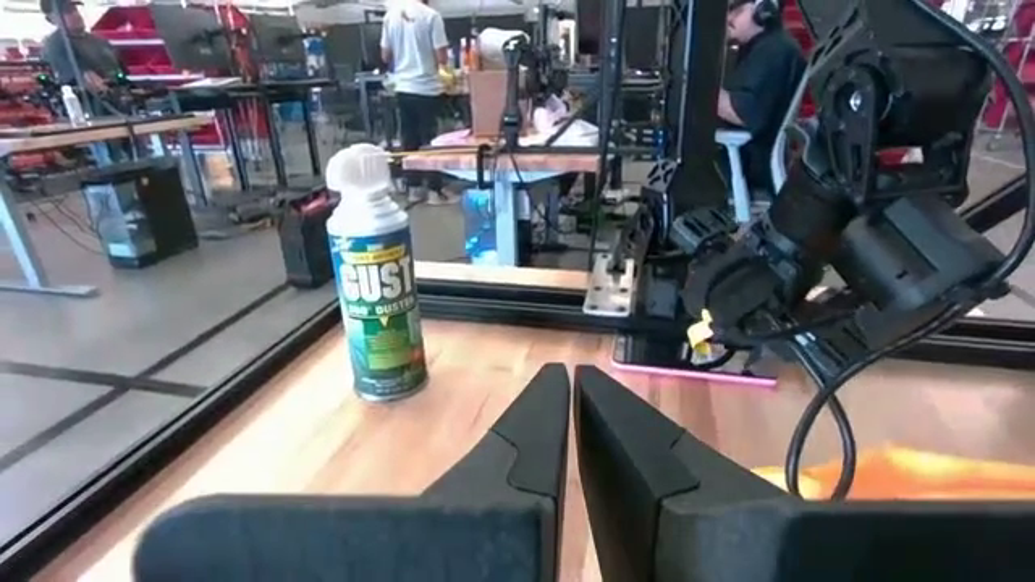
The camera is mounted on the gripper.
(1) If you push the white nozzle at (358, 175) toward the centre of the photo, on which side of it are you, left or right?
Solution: left
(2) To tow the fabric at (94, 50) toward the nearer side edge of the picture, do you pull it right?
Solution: no
